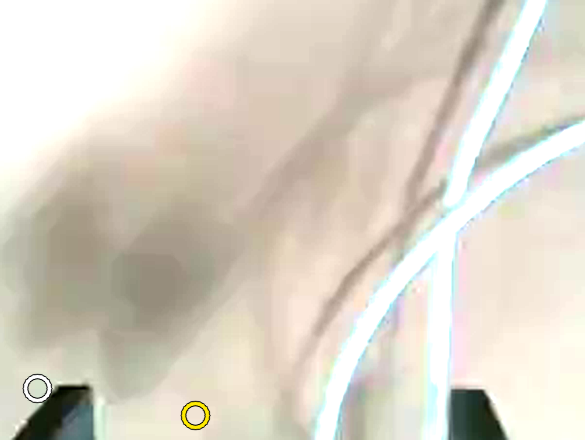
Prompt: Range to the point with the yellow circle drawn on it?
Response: approx. 17.5 cm

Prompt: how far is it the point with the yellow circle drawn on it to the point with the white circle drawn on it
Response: approx. 3.5 cm

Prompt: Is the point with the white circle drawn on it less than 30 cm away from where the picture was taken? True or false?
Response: true

